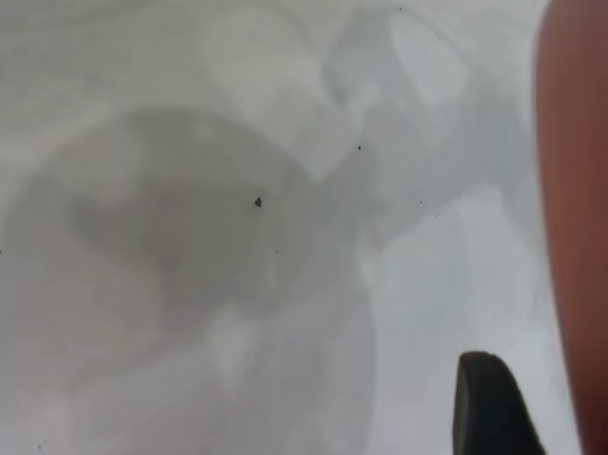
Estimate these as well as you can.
- From where this photo was taken, how far away is the surface at <78, 63>, in cm? Number only.
= 26.5
- Is the surface at <80, 380> farther from the camera than the surface at <248, 295>, or is it the other way around?
= surface at <248, 295>
- depth check: the surface at <102, 205> vs the surface at <327, 395>, which is farther
= surface at <327, 395>
